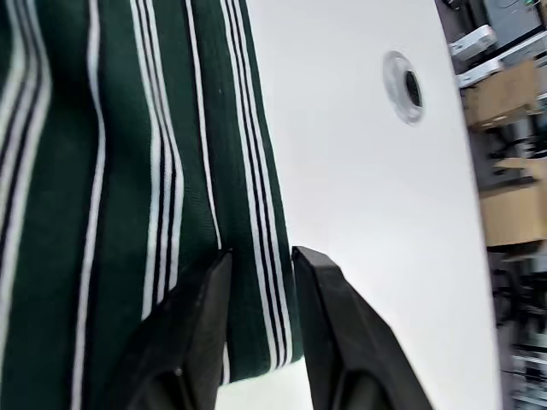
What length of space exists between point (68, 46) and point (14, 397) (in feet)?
0.35

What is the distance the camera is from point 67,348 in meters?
0.07

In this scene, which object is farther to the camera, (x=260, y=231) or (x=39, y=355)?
(x=260, y=231)

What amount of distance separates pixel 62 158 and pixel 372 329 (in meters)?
0.10

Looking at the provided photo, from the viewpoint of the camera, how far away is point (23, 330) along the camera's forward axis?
0.230 ft

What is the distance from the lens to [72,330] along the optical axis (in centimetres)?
7.5

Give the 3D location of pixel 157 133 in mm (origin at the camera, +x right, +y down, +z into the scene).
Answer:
(-40, -31, 91)

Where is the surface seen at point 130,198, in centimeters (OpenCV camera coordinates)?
(-4.6, -0.8, 8.5)

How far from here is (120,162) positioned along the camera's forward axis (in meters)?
0.09

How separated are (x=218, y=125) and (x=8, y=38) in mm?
69

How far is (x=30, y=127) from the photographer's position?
0.250 feet

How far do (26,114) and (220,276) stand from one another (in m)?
0.08

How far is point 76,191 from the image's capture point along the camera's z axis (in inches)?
3.12

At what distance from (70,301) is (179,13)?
0.12m

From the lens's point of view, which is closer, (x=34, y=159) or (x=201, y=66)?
(x=34, y=159)

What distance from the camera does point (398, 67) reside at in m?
0.25

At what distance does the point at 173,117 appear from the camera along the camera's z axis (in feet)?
0.32

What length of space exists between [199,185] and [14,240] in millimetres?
56

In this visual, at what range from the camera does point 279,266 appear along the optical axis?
4.20 inches

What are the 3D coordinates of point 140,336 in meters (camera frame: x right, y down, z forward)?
(-0.031, 0.026, 0.061)
